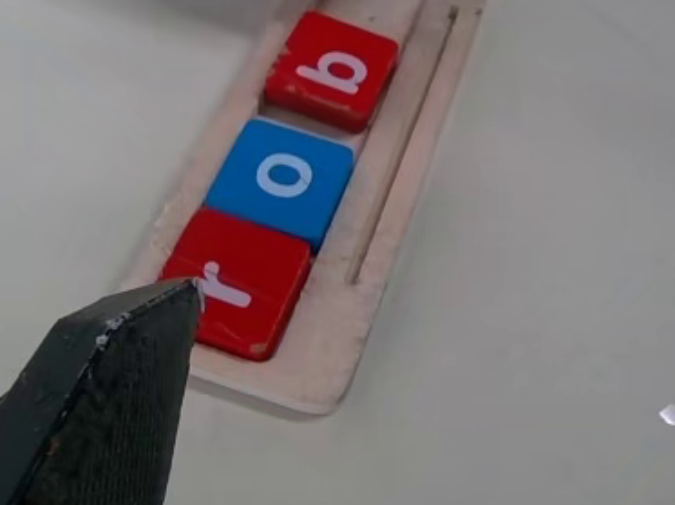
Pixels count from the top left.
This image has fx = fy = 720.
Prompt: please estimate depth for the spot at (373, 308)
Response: 0.163 meters

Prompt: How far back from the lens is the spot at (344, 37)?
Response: 0.204 meters

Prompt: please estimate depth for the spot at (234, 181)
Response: 0.178 meters

